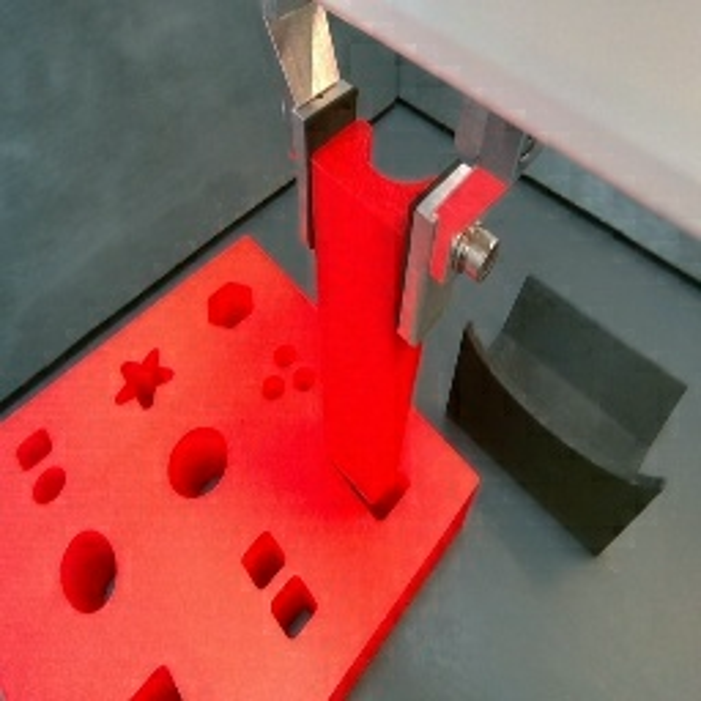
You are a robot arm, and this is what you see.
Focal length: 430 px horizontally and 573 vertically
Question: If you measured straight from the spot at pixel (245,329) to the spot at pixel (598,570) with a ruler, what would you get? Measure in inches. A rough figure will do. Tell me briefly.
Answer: Around 10in, point to point.

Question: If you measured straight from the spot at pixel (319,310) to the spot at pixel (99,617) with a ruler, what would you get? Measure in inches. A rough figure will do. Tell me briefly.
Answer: Around 7in, point to point.

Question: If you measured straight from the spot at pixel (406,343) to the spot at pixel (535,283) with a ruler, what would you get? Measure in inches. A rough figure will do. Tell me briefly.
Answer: Around 9in, point to point.

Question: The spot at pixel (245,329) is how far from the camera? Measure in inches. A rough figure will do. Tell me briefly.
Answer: Close to 12in.

